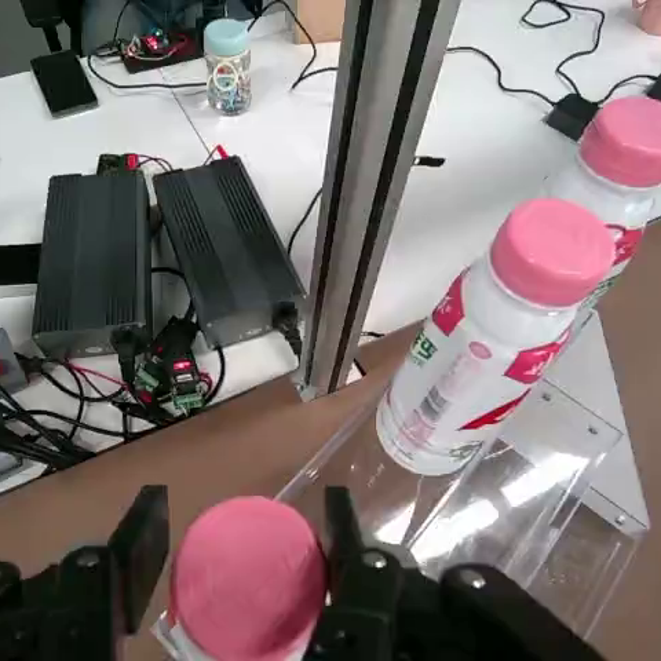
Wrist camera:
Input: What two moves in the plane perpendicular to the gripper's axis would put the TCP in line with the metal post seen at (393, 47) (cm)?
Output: Right: 6.0 cm, up: 17.0 cm
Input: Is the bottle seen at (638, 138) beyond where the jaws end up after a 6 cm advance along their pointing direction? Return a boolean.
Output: True
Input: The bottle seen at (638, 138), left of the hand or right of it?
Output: Right
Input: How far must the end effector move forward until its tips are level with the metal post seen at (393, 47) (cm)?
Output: 10.7 cm
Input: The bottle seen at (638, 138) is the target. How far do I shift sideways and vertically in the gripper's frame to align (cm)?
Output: Right: 15.6 cm, up: 12.4 cm
